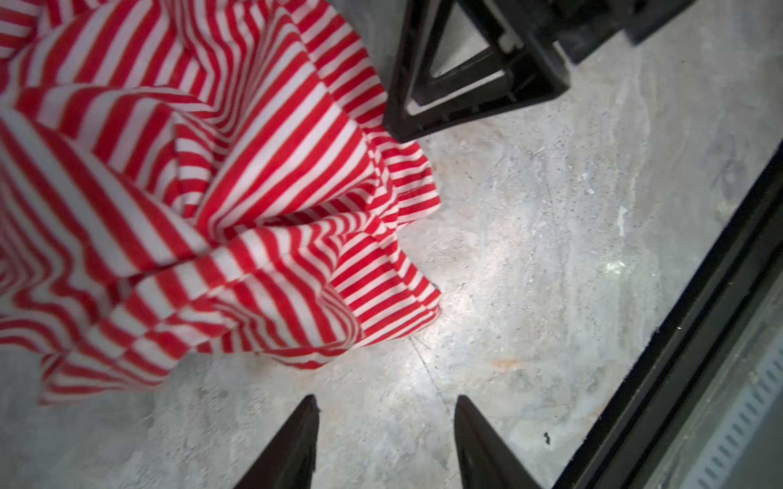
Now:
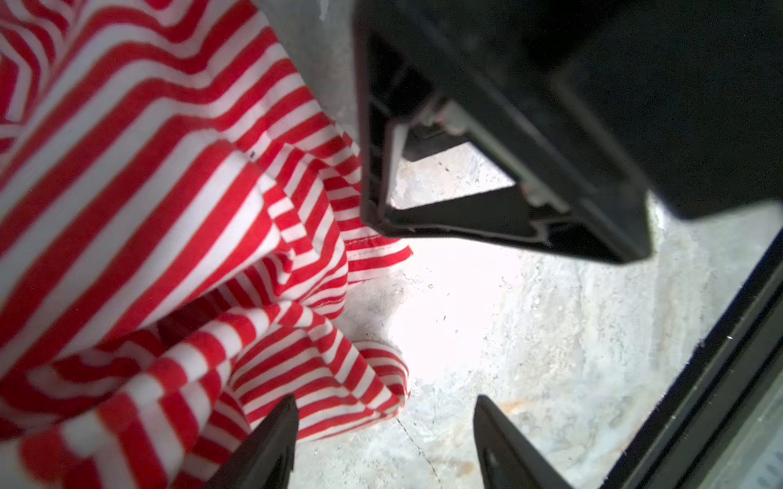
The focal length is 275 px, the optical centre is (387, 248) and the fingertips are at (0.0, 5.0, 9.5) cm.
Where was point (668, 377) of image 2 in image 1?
[632, 356]
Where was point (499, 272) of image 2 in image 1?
[504, 254]
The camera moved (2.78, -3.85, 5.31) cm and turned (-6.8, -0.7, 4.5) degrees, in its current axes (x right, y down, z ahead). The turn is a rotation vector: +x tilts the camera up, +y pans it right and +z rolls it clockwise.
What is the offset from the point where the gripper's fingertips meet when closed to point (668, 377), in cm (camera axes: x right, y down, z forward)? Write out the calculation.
Match in image 1: (632, 356)
Lens distortion: small
Without the rotation = (632, 356) rotated by (6.8, 0.7, -4.5) degrees = (636, 302)
Parallax in y = 302 − 377 = -75 px
Pixels from centre = 302 − 248 = 54 px
Depth = (focal length × move down − pixels from centre × move ahead) ÷ parallax = (275 × (-3.85) − 54 × 5.31) ÷ (-75) = (-1058.75 − 286.74) ÷ (-75) = -1345.49 ÷ (-75) = 17.9 cm
Right of the camera ≈ 18.4 cm
Down from the camera ≈ 8.0 cm
Offset = (right, down, depth) − fingertips = (18.4, 8.0, 17.9) − (0.0, 5.0, 9.5) = (18.4, 3.0, 8.4) cm
Between the fingers? no
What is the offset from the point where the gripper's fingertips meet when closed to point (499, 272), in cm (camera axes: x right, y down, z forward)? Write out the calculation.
Match in image 1: (504, 254)
Lens distortion: small
Without the rotation = (504, 254) rotated by (6.8, 0.7, -4.5) degrees = (508, 212)
Parallax in y = 212 − 272 = -60 px
Pixels from centre = 212 − 248 = -36 px
Depth = (focal length × move down − pixels from centre × move ahead) ÷ parallax = (275 × (-3.85) − (-36) × 5.31) ÷ (-60) = (-1058.75 − (-191.16)) ÷ (-60) = -867.59 ÷ (-60) = 14.5 cm
Right of the camera = (x − centre x) × depth ÷ focal length = (499 − 387) × 14.5 ÷ 275 = 5.9 cm
Down from the camera = (y − centre y) × depth ÷ focal length = (272 − 248) × 14.5 ÷ 275 = 1.3 cm
Offset = (right, down, depth) − fingertips = (5.9, 1.3, 14.5) − (0.0, 5.0, 9.5) = (5.9, -3.7, 5.0) cm
Between the fingers? no
